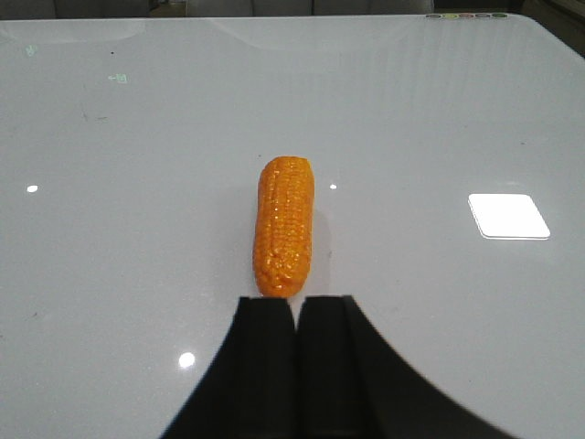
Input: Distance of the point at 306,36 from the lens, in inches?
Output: approx. 28.4 in
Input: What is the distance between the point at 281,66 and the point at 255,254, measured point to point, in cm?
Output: approx. 40.4 cm
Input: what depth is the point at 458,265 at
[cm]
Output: approx. 32.1 cm
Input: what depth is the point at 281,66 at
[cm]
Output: approx. 62.3 cm
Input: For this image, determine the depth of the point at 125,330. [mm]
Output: approx. 283 mm
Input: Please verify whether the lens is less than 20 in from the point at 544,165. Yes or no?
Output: yes
